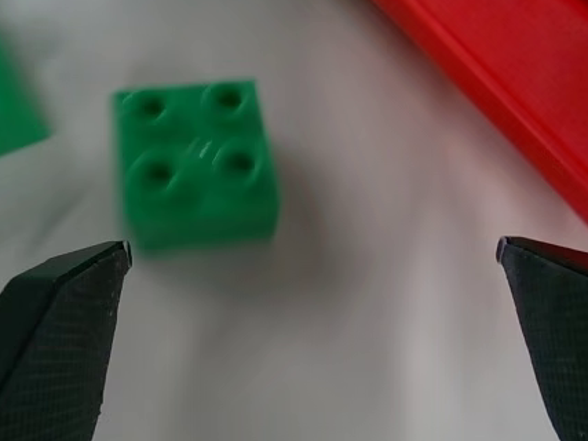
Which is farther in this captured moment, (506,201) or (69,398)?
(506,201)

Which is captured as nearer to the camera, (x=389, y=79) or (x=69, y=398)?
(x=69, y=398)

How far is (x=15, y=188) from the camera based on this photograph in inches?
5.13

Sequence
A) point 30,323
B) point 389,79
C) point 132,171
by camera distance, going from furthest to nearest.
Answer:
point 389,79 → point 132,171 → point 30,323

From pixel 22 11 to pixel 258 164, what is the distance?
8.5 centimetres

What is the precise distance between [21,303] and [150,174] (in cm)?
5.2

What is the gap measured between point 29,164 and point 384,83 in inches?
3.86

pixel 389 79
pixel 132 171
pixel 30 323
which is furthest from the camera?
pixel 389 79

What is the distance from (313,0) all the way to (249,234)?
8.3cm

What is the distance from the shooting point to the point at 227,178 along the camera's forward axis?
119 mm

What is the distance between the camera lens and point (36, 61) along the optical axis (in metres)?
0.143

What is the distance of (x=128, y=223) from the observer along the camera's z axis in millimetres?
112

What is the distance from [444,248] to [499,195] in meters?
0.023

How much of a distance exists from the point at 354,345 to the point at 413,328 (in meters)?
0.015

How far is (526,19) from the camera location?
4.94 inches

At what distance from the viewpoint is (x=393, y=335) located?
0.129m

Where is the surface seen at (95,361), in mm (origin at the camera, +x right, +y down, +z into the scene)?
(-31, 22, 84)

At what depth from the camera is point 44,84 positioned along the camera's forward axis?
14.0cm

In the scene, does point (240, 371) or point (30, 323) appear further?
point (240, 371)

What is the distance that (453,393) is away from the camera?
0.124 meters

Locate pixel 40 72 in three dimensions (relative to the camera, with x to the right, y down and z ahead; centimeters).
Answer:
(-6.7, -3.9, 14.1)

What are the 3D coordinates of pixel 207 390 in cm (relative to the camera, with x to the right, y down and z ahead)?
(-1.9, 3.6, 11.7)

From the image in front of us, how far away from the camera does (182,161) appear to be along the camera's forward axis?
11.8cm
